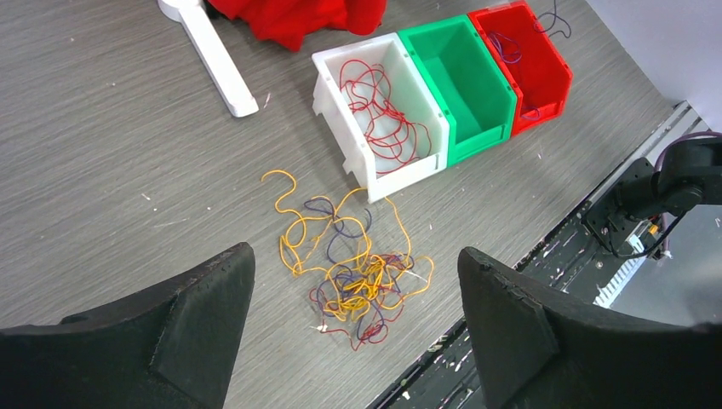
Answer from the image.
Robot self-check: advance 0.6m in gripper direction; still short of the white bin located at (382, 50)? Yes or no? No.
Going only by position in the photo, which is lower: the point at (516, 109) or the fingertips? The fingertips.
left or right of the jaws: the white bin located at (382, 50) Right.
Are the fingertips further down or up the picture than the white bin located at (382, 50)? Down.
